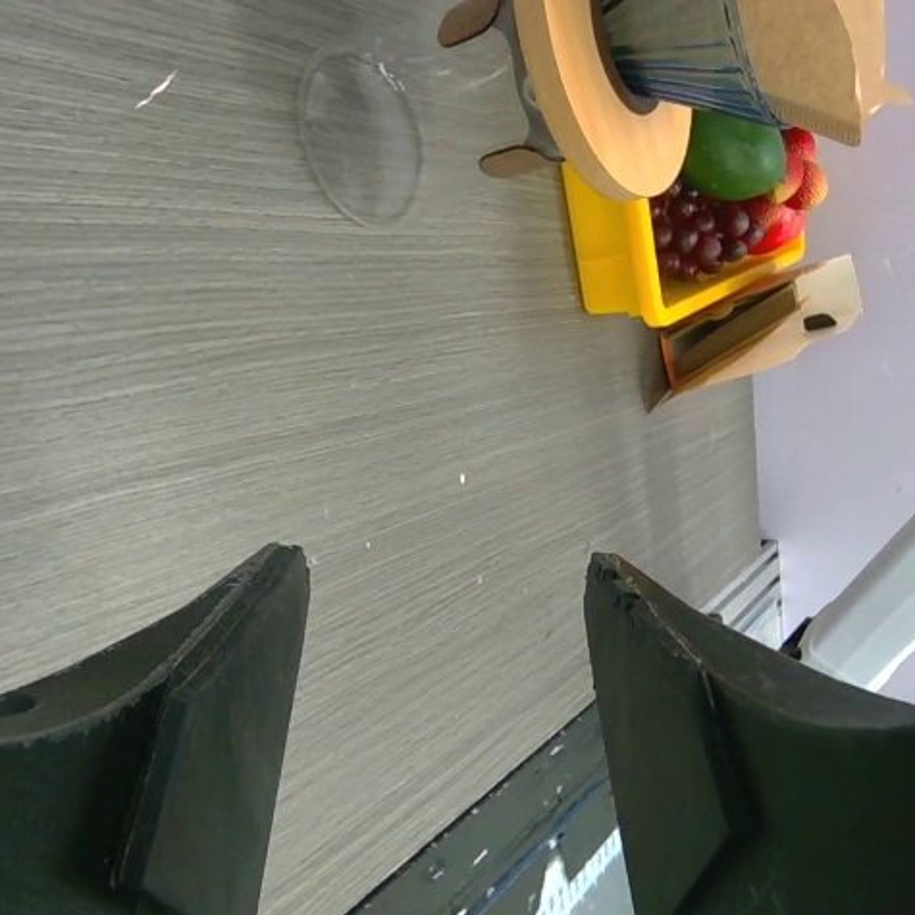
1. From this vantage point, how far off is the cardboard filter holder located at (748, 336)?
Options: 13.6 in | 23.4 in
23.4 in
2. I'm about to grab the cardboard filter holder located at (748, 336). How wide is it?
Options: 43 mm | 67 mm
67 mm
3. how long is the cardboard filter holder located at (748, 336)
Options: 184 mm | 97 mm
184 mm
